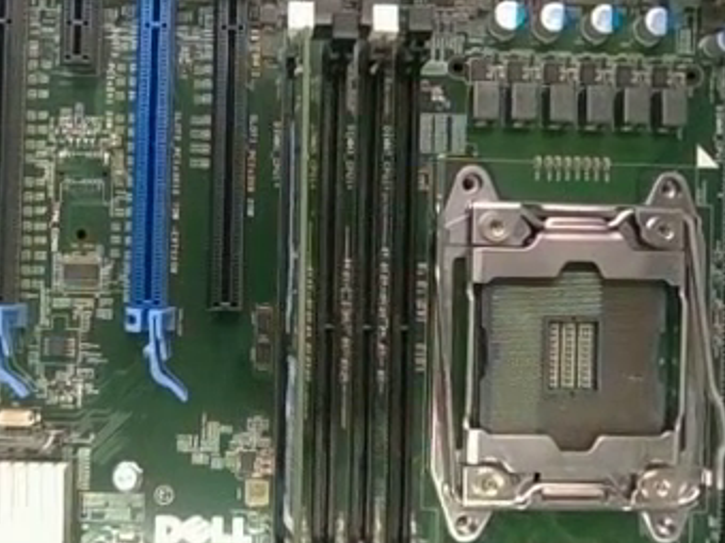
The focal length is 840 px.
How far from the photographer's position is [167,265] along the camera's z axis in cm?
22.8

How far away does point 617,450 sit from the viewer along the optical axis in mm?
240

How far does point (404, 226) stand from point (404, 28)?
0.05 m

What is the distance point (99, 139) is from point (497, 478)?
5.70 inches

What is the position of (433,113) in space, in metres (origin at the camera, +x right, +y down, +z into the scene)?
(0.020, -0.044, 0.241)

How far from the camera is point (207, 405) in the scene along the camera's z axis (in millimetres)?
230

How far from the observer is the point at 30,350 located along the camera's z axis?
224 mm

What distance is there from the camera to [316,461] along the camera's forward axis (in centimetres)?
23.2

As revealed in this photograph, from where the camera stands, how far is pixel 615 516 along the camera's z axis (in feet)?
0.80

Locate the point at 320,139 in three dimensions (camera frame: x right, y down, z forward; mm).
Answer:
(-12, -37, 235)

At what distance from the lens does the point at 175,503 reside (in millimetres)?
228

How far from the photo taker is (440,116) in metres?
0.24

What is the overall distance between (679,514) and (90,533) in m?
0.17

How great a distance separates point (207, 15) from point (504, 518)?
0.538ft

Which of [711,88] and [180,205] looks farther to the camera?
[711,88]

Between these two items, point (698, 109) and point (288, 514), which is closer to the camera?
point (288, 514)

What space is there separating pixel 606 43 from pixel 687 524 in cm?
13.9

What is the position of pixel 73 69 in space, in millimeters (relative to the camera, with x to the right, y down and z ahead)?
(-80, -57, 227)

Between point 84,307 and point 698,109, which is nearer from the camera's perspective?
point 84,307

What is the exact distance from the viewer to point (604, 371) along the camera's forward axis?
243 mm

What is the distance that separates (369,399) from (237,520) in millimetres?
50
